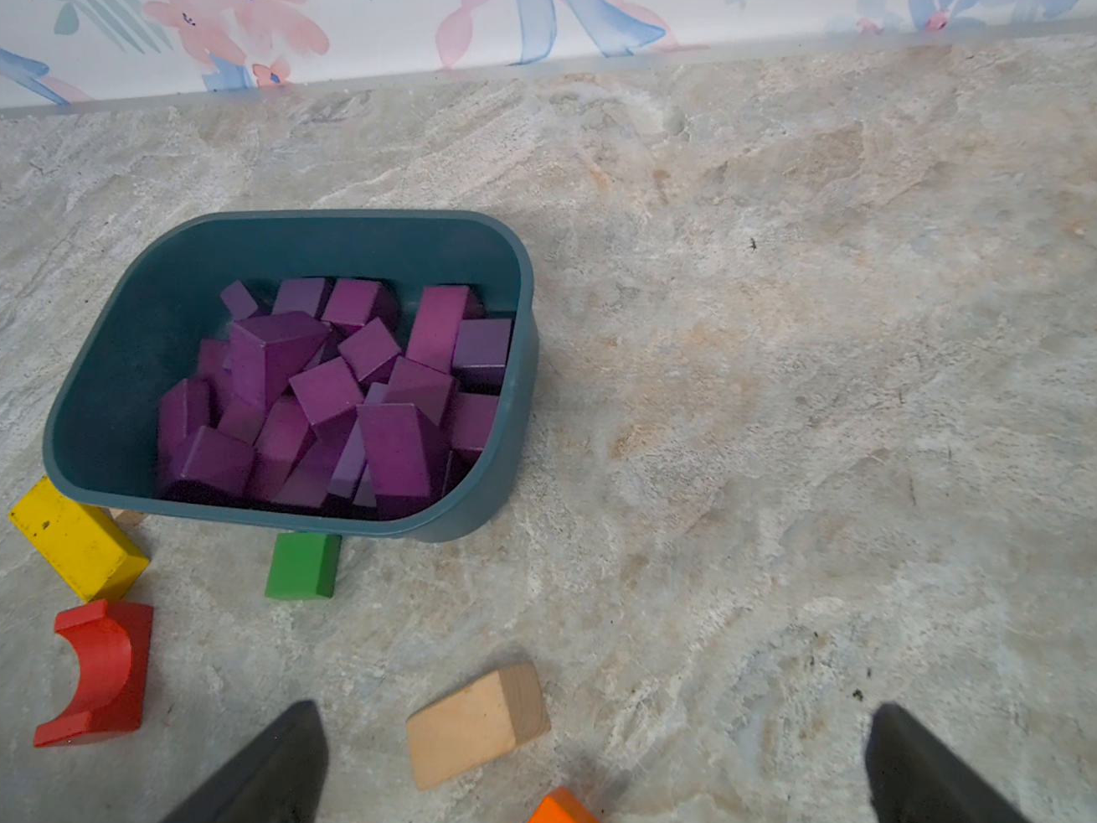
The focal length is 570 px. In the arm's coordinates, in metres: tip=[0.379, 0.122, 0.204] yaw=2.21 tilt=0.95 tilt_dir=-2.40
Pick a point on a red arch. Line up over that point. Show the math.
Red arch: pixel (98, 670)
Going straight down, the gripper lands at: (668, 731)
Offset right in the picture ≈ -0.292 m
Offset up in the picture ≈ 0.023 m
Picture right, in the arm's axes = (cos(yaw), sin(yaw)) = (cos(2.21), sin(2.21)) = (-0.597, 0.803)
Picture up, in the arm's axes = (-sin(yaw), cos(yaw)) = (-0.803, -0.597)
Move = offset right × picture right + offset up × picture up = -0.292 × (-0.597, 0.803) + 0.023 × (-0.803, -0.597) = (0.156, -0.248) m
Target = tip + move = (0.379, 0.122) + (0.156, -0.248) = (0.535, -0.126) m
Distance to move = √(0.156² + (-0.248)²) = 0.293 m
Lined up already (within 0.02 m)? 0.293 ≥ 0.02, so no
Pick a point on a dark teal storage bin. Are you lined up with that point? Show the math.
Dark teal storage bin: pixel (101, 361)
Going straight down, the gripper lands at: (668, 731)
Offset right in the picture ≈ -0.300 m
Offset up in the picture ≈ 0.165 m
Picture right, in the arm's axes = (cos(yaw), sin(yaw)) = (cos(2.21), sin(2.21)) = (-0.597, 0.803)
Picture up, in the arm's axes = (-sin(yaw), cos(yaw)) = (-0.803, -0.597)
Move = offset right × picture right + offset up × picture up = -0.300 × (-0.597, 0.803) + 0.165 × (-0.803, -0.597) = (0.047, -0.339) m
Target = tip + move = (0.379, 0.122) + (0.047, -0.339) = (0.426, -0.217) m
Distance to move = √(0.047² + (-0.339)²) = 0.342 m
Lined up (within 0.02 m)? 0.342 ≥ 0.02, so no
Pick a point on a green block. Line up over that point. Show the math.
Green block: pixel (302, 562)
Going straight down, the gripper lands at: (668, 731)
Offset right in the picture ≈ -0.188 m
Offset up in the picture ≈ 0.071 m
Picture right, in the arm's axes = (cos(yaw), sin(yaw)) = (cos(2.21), sin(2.21)) = (-0.597, 0.803)
Picture up, in the arm's axes = (-sin(yaw), cos(yaw)) = (-0.803, -0.597)
Move = offset right × picture right + offset up × picture up = -0.188 × (-0.597, 0.803) + 0.071 × (-0.803, -0.597) = (0.055, -0.193) m
Target = tip + move = (0.379, 0.122) + (0.055, -0.193) = (0.434, -0.071) m
Distance to move = √(0.055² + (-0.193)²) = 0.201 m
Lined up already (within 0.02 m)? 0.201 ≥ 0.02, so no
